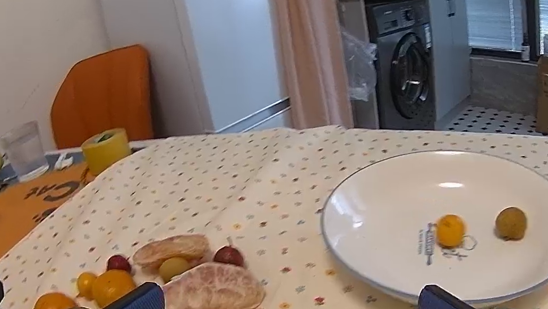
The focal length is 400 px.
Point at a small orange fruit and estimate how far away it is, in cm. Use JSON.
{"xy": [450, 225], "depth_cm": 29.2}
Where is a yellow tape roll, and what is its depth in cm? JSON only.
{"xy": [105, 149], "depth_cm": 58.3}
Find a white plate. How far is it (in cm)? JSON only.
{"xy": [379, 216], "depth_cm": 34.4}
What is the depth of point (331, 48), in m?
1.30
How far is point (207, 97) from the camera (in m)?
1.07
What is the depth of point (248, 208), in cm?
41.1
